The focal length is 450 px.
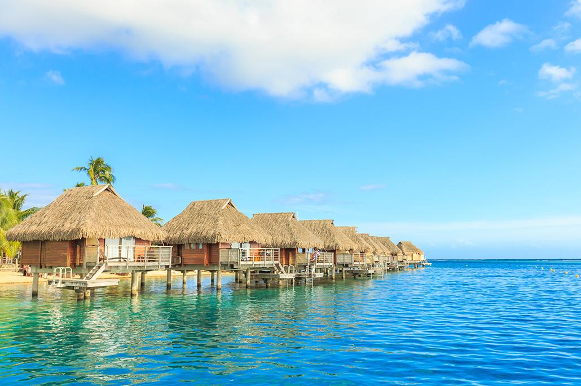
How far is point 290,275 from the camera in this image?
35.1m

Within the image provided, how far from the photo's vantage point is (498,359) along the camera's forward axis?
13102 mm

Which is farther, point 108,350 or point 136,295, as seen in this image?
point 136,295

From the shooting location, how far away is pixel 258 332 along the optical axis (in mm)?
16875

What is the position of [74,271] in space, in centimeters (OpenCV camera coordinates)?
(-1210, 443, 2519)

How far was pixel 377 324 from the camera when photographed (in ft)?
62.3

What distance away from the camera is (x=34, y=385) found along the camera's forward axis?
10.4 m

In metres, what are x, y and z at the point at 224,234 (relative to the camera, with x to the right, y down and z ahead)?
(-4.54, 2.86, 30.78)

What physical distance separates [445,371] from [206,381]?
620 cm

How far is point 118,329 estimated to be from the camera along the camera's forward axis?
56.9 feet

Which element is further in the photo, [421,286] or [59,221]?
[421,286]

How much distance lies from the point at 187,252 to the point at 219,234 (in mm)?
3407

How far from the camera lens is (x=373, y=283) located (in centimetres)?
4544

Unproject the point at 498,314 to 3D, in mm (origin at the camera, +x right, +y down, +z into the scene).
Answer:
(10525, 6124, 22672)

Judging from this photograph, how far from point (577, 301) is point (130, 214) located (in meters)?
29.9

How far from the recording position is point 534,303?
28.0m

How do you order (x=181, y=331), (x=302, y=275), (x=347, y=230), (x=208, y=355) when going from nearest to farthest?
(x=208, y=355) → (x=181, y=331) → (x=302, y=275) → (x=347, y=230)

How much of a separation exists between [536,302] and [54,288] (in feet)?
113

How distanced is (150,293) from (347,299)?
13.9 metres

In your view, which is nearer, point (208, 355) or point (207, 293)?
point (208, 355)

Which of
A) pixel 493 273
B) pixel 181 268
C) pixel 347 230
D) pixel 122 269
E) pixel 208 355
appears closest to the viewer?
pixel 208 355

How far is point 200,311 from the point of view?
22.6 meters

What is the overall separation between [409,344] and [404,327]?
3369mm
